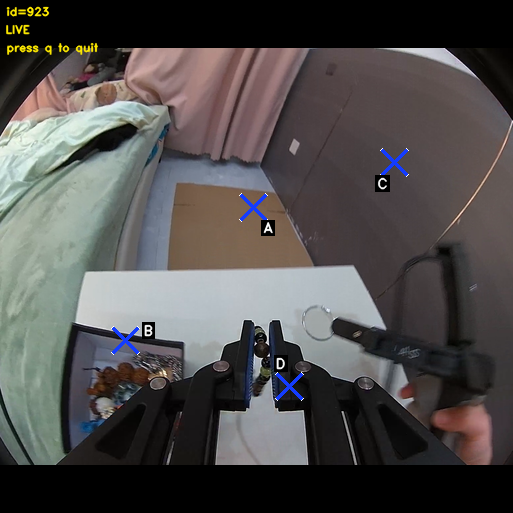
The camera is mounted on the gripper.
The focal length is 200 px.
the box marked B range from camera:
12.8 centimeters
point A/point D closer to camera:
point D
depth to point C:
55.6 centimeters
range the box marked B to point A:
111.8 centimeters
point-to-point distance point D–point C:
79.3 centimeters
